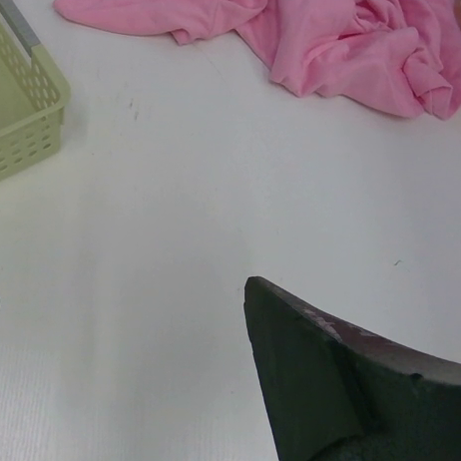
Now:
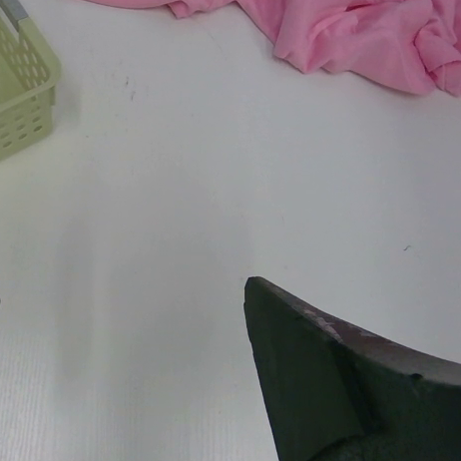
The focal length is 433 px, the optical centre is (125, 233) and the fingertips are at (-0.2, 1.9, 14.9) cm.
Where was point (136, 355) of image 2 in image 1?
[139, 362]
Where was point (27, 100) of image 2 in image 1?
[38, 120]
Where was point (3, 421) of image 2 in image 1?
[9, 423]
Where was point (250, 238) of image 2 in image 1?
[249, 252]
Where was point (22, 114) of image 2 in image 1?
[33, 132]
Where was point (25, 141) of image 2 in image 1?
[35, 157]
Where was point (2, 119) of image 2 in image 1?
[14, 137]
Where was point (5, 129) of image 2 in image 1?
[17, 146]
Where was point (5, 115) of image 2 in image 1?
[17, 133]
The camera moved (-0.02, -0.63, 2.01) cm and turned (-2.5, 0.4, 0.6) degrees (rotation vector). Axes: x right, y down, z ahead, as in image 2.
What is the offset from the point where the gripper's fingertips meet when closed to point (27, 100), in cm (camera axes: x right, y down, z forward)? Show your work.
In image 1: (38, 120)
Lens distortion: small
With the camera's turn undone = (38, 120) rotated by (2.5, -0.4, -0.6) degrees = (32, 100)
Shift in x = 32 - 27 = 5 px, too small to triangulate
Depth by eye ≈ 32.0 cm
Right of the camera = (x - centre x) · depth / focal length = (27 - 125) · 32.0 / 433 = -7.2 cm
Down from the camera = (y - centre y) · depth / focal length = (100 - 233) · 32.0 / 433 = -9.8 cm
From the fingertips = (right, down, depth) - fingertips = (-7.2, -9.8, 32.0) - (-0.2, 1.9, 14.9) = (-7.0, -11.7, 17.1) cm
Would the fingertips close on that exact spot? no
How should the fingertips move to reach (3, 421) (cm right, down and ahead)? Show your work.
In image 1: (9, 423)
Lens distortion: small
With the camera's turn undone = (9, 423) rotated by (2.5, -0.4, -0.6) degrees = (10, 402)
Shift in y = 402 - 421 = -19 px
Pixels from centre = 402 - 233 = 169 px
Depth = (focal length · move down - pixels from centre · move ahead) / shift = (433 · (-0.63) - 169 · 2.01) / (-19) = (-272.79 - 339.69) / (-19) = -612.48 / (-19) = 32.2 cm
Right of the camera = (x - centre x) · depth / focal length = (3 - 125) · 32.2 / 433 = -9.1 cm
Down from the camera = (y - centre y) · depth / focal length = (421 - 233) · 32.2 / 433 = 14.0 cm
From the fingertips = (right, down, depth) - fingertips = (-9.1, 14.0, 32.2) - (-0.2, 1.9, 14.9) = (-8.9, 12.1, 17.3) cm
Would the fingertips close on that exact spot? no
